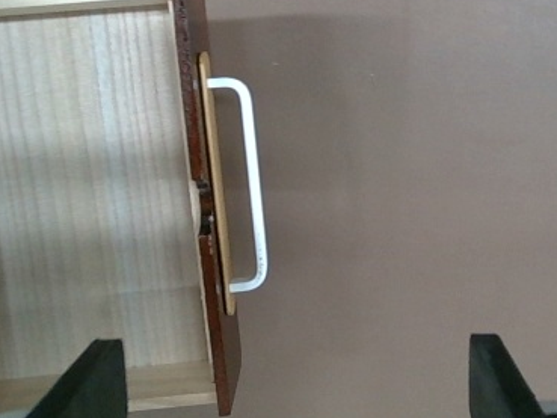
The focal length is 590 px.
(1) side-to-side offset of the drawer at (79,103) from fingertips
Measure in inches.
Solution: left: 7.2 in
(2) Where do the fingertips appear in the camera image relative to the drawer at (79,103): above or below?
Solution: below
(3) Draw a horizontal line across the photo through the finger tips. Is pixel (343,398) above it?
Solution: no
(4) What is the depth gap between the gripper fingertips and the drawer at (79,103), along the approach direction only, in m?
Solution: about 0.295 m
